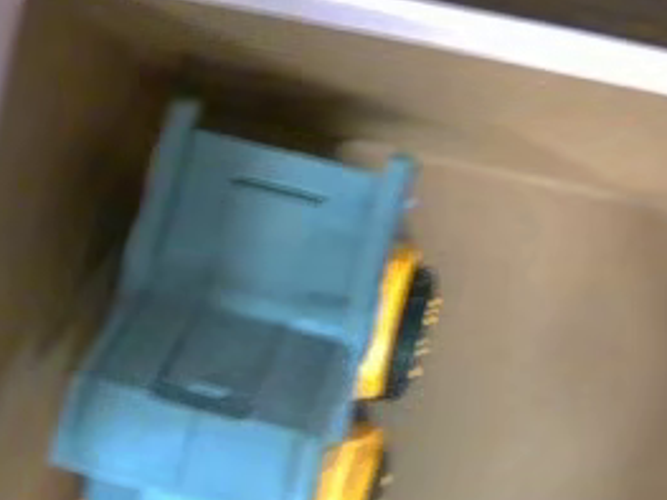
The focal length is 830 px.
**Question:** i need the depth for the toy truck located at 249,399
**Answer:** ~0.152 m

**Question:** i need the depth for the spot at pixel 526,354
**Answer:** ~0.210 m

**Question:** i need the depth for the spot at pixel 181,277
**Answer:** ~0.162 m

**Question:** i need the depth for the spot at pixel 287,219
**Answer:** ~0.157 m

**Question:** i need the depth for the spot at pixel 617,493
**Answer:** ~0.204 m

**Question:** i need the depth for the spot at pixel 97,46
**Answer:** ~0.152 m

